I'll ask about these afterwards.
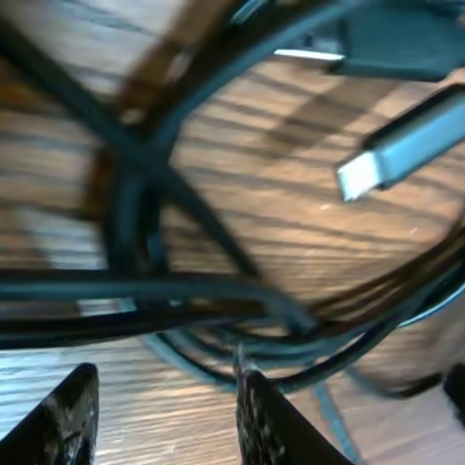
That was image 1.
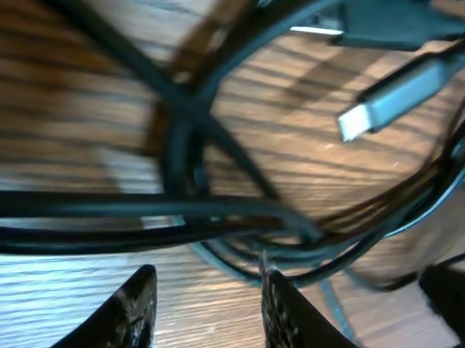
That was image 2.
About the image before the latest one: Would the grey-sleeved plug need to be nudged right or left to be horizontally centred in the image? left
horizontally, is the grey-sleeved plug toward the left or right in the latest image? right
